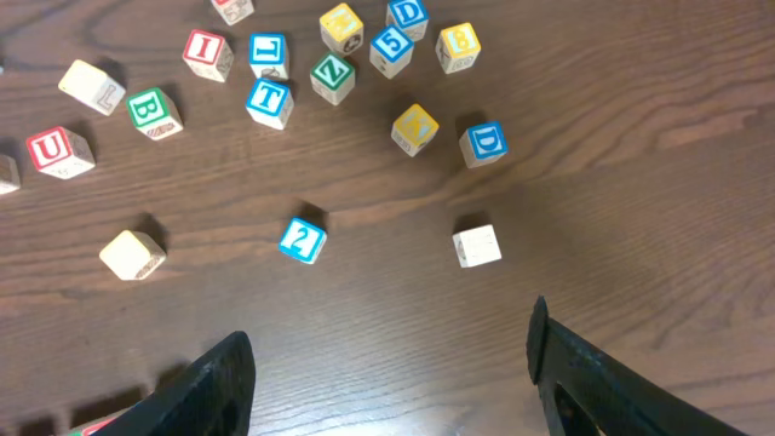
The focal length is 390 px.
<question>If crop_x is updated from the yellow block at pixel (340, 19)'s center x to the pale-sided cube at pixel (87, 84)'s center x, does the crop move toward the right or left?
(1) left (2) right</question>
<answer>1</answer>
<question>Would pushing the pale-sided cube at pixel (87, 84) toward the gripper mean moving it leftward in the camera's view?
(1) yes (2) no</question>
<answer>2</answer>
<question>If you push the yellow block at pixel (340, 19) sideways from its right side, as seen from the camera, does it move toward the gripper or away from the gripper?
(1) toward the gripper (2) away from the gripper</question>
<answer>2</answer>
